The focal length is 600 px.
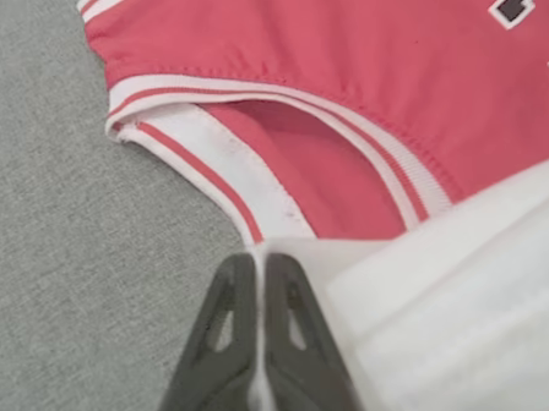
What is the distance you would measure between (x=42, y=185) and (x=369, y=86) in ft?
0.396

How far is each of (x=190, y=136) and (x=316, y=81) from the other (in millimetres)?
48

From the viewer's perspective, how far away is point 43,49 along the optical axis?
25.6 cm

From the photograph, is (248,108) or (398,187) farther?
(248,108)

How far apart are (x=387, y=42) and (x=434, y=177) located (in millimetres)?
57

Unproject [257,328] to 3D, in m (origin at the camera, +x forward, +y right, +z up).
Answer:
(0.084, -0.002, -0.017)

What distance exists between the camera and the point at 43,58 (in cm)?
25.3

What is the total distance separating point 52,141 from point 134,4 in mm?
65

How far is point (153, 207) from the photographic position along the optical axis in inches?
7.85

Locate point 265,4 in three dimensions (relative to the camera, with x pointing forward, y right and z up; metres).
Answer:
(0.232, -0.004, 0.077)

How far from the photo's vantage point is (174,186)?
20.2 centimetres

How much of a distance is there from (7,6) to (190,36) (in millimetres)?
117

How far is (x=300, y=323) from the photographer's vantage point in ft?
0.288

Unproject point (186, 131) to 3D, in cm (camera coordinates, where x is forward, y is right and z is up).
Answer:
(20.2, -3.0, 2.5)

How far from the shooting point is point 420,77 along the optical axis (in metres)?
0.201

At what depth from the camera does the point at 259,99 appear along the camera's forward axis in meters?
0.207

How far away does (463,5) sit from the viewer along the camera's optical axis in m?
0.210

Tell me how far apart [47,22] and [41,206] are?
104mm

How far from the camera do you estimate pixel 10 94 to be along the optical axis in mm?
243
